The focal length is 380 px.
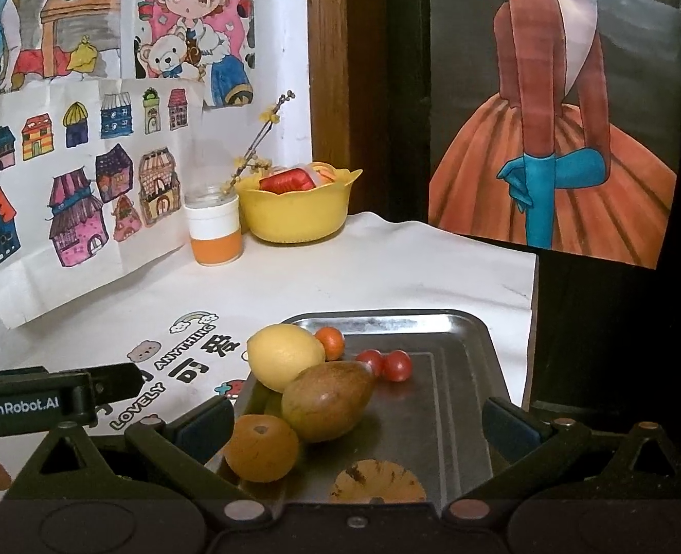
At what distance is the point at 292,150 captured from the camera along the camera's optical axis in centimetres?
75.2

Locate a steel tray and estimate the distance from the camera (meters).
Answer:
[462,332], 0.350 meters

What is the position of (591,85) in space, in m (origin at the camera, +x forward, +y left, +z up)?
(0.622, -0.529, 0.428)

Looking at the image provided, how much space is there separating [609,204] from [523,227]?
0.22 m

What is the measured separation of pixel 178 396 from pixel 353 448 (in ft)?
0.53

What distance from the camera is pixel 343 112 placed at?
2.207 feet

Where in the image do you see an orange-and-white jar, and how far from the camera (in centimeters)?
(214, 232), 53.4 centimeters

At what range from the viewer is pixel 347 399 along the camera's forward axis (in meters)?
0.24

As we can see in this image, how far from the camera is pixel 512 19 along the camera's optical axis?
636mm

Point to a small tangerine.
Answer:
[330, 341]

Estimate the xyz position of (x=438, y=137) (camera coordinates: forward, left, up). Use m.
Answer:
(0.824, -0.222, 0.323)

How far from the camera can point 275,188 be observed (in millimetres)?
615

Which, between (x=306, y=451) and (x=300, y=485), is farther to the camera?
(x=306, y=451)

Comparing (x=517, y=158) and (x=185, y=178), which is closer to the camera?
(x=185, y=178)

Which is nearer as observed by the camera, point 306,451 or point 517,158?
point 306,451

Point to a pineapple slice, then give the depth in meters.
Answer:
(378,484), 0.170 meters

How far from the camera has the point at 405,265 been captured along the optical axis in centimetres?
53.3

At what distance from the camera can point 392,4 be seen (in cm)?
72.3

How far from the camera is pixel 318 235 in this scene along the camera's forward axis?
1.980 ft

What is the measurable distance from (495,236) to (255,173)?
58.0cm

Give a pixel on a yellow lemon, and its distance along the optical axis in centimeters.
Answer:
(285, 356), 28.0 centimeters

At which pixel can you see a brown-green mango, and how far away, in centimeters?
(328, 401), 23.6 centimeters

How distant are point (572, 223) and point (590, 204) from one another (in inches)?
2.51
